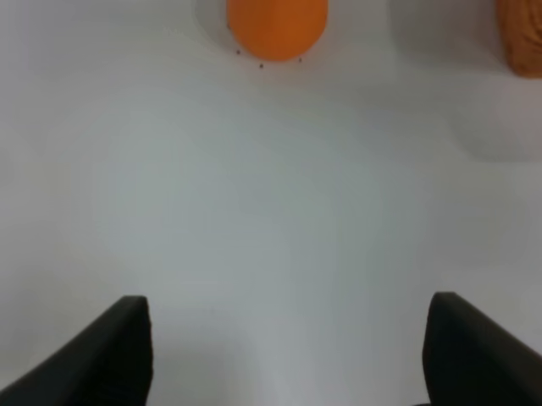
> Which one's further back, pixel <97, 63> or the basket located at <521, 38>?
Pixel <97, 63>
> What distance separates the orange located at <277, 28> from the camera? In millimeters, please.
Around 392 mm
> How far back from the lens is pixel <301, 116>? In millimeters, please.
Around 431 mm
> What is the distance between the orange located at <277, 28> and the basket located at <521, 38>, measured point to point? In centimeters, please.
Around 17.9 cm
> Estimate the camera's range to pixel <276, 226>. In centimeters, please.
Around 41.1 cm
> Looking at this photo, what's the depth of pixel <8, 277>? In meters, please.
Around 0.403 m
